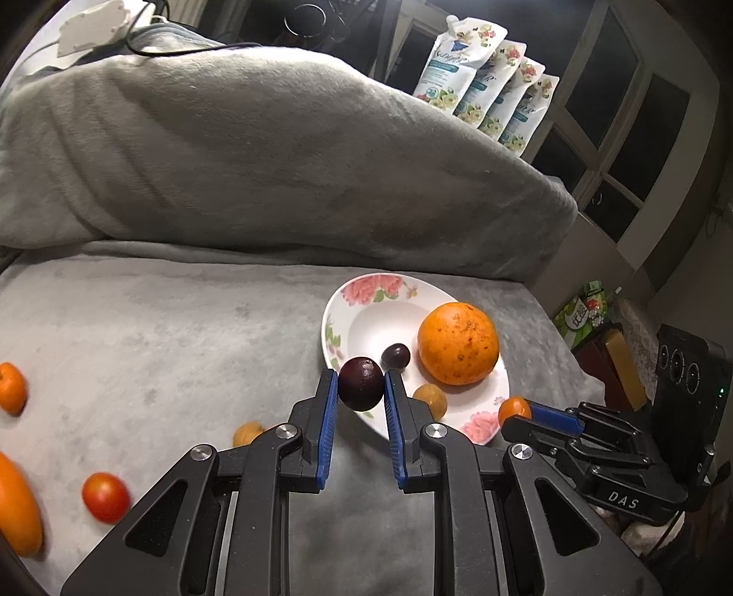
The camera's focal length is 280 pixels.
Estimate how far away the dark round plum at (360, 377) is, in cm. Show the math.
Physical size ≈ 2.5 cm
Edge pixels: (360, 356), (360, 411)
Apparent size = 411 − 356 = 55 px
Depth = focal length × physical size ÷ apparent size = 280 × 2.5 ÷ 55 = 12.7 cm
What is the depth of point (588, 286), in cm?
61.5
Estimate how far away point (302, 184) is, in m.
0.218
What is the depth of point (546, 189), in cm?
32.1
